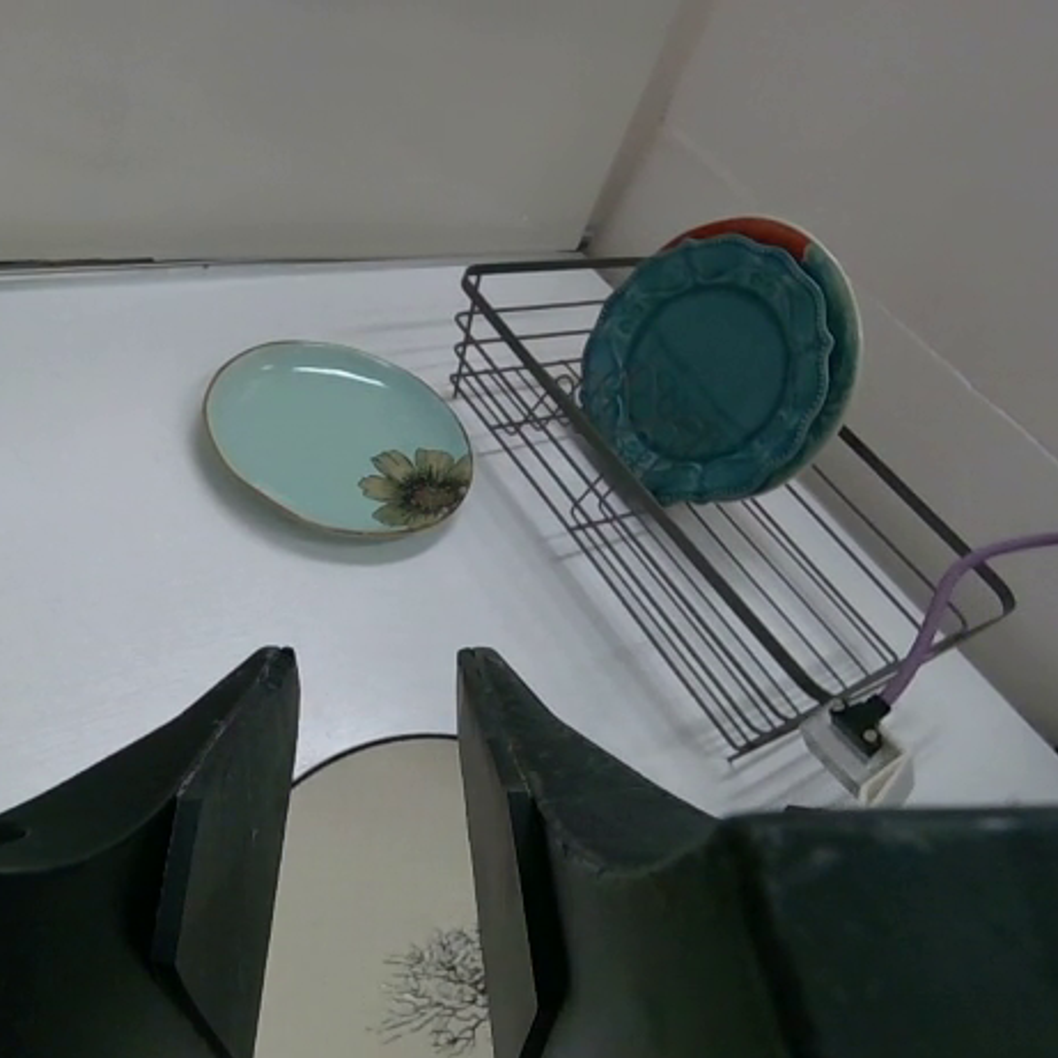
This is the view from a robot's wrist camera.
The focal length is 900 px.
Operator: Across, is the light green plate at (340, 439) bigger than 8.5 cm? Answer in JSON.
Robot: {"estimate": true}
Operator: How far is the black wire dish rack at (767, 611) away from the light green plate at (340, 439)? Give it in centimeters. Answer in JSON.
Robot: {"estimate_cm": 36.2}
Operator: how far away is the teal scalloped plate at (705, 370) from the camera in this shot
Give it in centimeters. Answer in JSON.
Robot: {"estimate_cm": 70.0}
